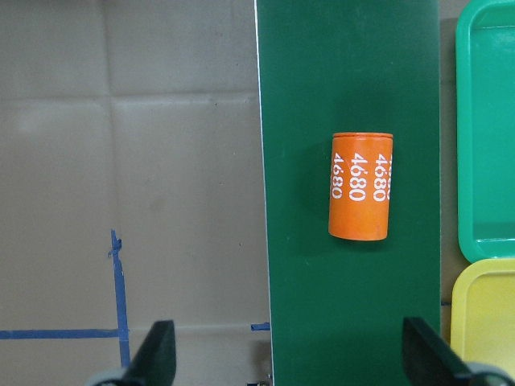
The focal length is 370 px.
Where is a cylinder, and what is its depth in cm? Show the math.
Location: (362, 154)
Opposite edges: (357, 240), (363, 133)
Span in the image = √((363 - 357)² + (240 - 133)²) = 107 px
True span ≈ 8.3 cm
Depth = focal length · true span / span in the image = 370 · 8.3 / 107 = 28.7 cm
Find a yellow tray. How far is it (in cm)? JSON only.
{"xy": [484, 293], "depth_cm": 39.2}
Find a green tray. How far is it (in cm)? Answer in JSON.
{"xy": [485, 32], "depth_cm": 36.6}
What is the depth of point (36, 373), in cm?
40.7
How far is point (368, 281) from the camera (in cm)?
32.1
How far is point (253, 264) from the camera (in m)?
0.393
